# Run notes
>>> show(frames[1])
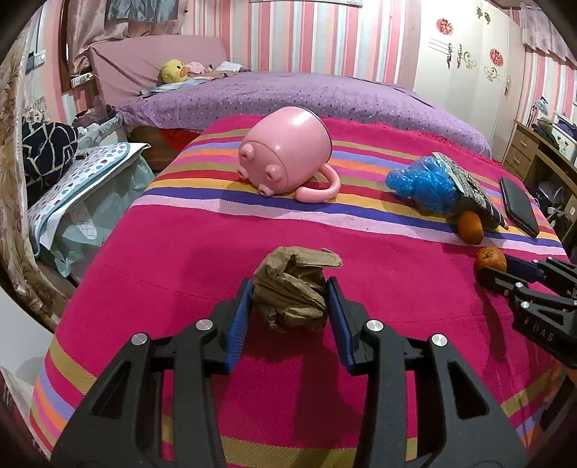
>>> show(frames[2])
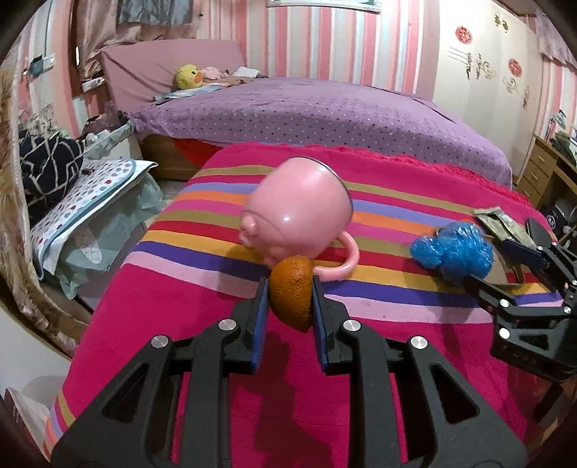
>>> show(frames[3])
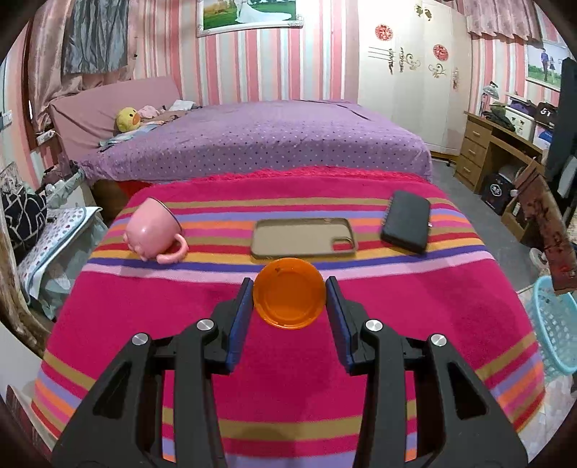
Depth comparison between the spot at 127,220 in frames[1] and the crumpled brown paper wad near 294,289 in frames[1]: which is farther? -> spot at 127,220 in frames[1]
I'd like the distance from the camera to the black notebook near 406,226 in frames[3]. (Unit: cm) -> 31.9
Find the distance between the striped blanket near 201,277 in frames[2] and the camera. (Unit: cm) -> 17.2
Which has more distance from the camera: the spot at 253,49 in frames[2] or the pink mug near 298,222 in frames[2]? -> spot at 253,49 in frames[2]
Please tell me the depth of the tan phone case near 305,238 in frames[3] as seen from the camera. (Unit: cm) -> 32.3
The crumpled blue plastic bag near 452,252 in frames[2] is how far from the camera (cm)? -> 15.0
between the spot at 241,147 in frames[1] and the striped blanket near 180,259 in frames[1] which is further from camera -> spot at 241,147 in frames[1]
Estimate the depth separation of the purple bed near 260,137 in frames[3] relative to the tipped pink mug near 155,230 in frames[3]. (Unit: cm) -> 67.6
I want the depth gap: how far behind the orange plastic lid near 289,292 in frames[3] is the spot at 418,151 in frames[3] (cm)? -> 79.8
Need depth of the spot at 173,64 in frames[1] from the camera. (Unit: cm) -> 117.8
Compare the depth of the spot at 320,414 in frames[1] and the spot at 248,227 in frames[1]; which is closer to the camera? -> spot at 320,414 in frames[1]
